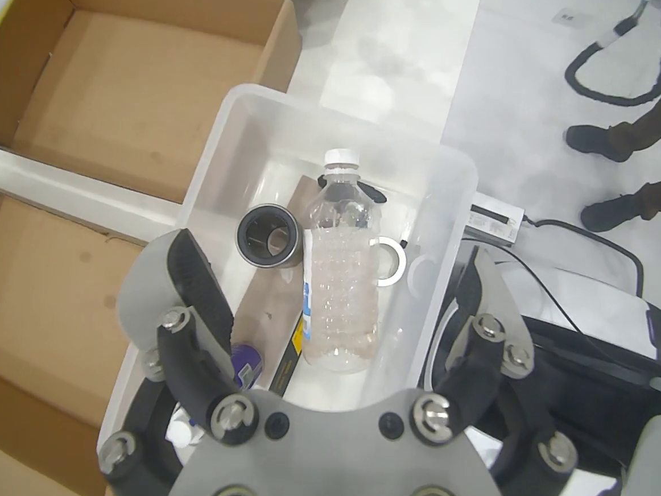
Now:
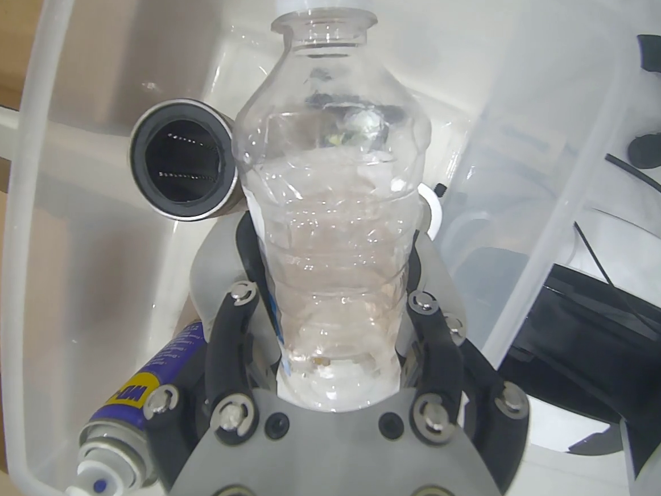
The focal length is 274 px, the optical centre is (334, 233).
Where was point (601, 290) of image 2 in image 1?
[575, 340]
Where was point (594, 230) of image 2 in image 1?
[556, 285]
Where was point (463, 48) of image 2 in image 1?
[408, 163]
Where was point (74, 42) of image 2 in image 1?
[213, 168]
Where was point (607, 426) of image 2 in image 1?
[614, 481]
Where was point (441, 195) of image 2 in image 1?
[404, 247]
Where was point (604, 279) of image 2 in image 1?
[573, 328]
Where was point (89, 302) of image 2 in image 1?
hidden
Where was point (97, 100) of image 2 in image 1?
[215, 195]
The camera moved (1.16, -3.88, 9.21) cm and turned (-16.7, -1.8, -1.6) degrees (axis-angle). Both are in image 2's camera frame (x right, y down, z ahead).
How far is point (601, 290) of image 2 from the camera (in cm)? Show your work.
Same point in image 1: (575, 340)
Lens distortion: too large to triangulate
Depth by eye ≈ 57.2 cm
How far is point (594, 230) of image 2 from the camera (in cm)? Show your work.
Same point in image 1: (556, 285)
Lens distortion: too large to triangulate
Depth by eye ≈ 55.1 cm
